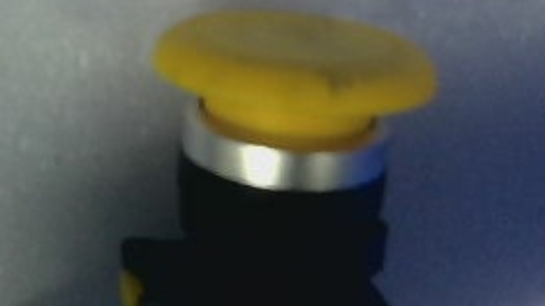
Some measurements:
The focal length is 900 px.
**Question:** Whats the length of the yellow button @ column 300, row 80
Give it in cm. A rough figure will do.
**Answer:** 4 cm

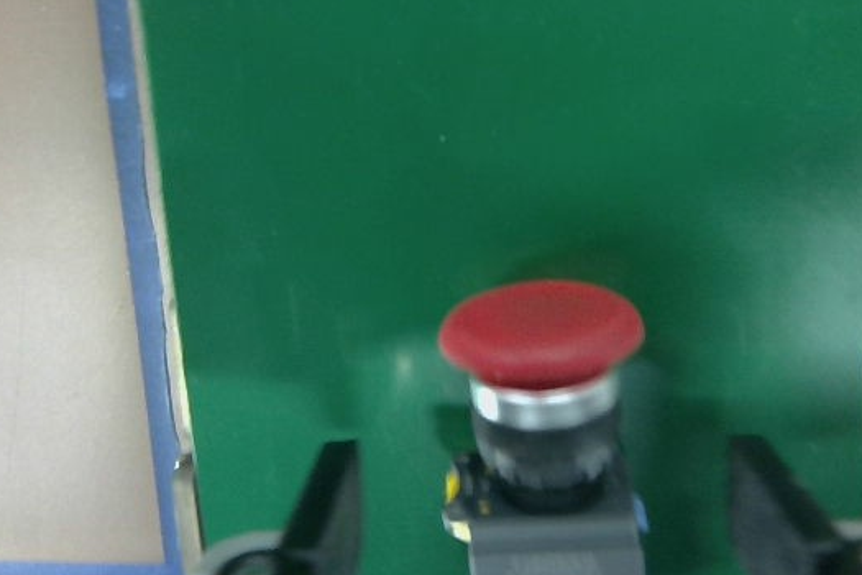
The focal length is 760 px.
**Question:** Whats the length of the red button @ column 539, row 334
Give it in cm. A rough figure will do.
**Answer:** 4 cm

